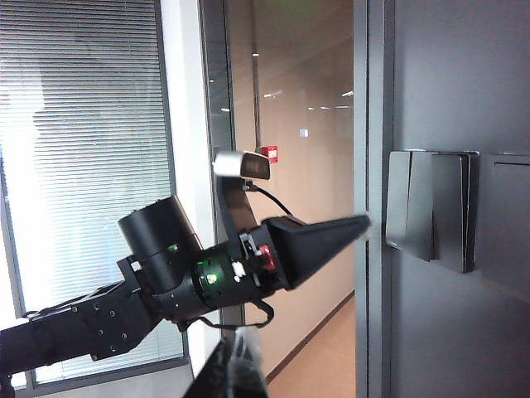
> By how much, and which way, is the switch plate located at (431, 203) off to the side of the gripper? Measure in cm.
right by 13.1
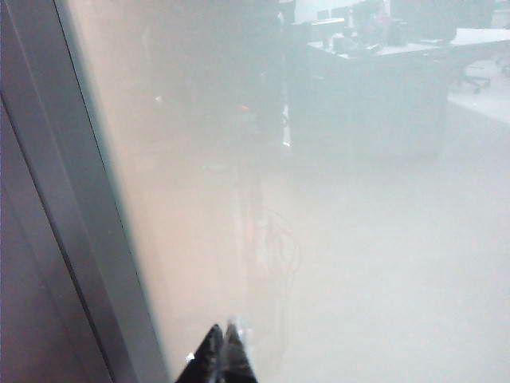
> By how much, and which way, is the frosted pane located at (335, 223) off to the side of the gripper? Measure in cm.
right by 7.4
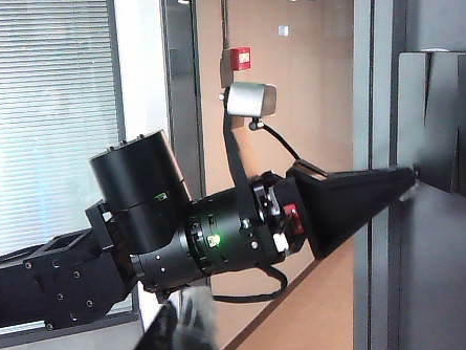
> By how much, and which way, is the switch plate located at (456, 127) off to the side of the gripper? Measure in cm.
right by 14.4
